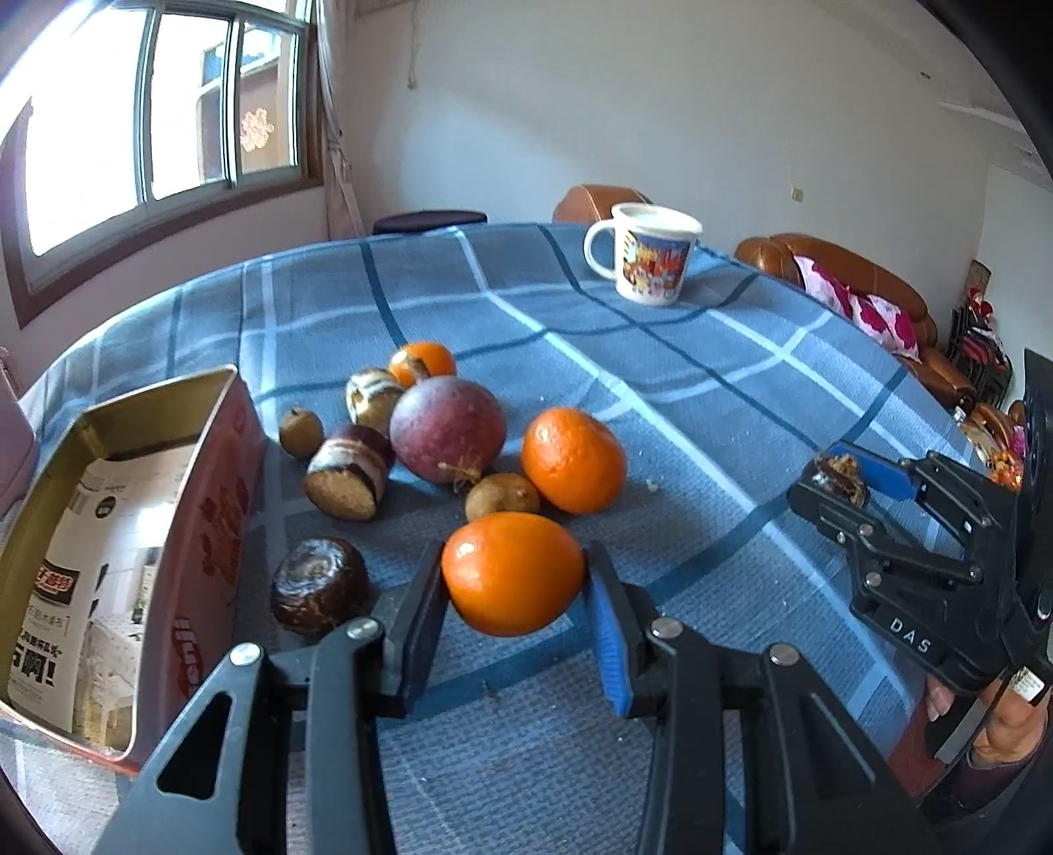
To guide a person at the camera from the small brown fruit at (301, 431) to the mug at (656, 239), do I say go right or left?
right

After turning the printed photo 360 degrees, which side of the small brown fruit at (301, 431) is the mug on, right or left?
right

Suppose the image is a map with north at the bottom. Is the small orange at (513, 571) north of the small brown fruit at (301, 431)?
yes

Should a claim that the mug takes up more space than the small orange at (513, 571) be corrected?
no

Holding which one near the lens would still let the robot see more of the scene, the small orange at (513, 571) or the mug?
the small orange

